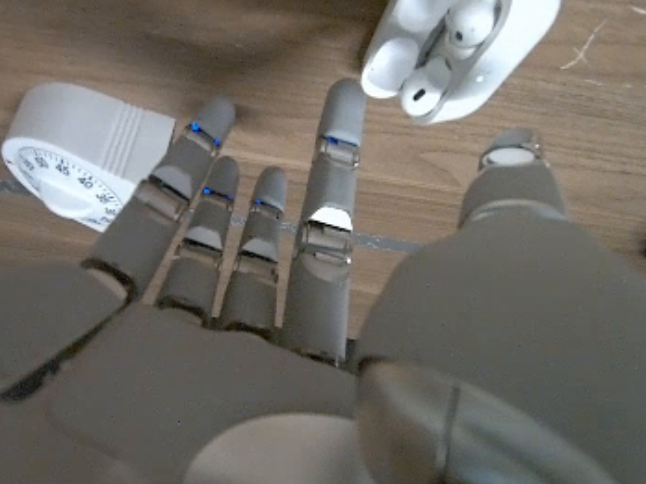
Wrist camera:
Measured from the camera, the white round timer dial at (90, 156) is nineteen centimetres away.
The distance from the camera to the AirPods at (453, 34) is fifteen centimetres.
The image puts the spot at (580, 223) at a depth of twenty-eight centimetres.
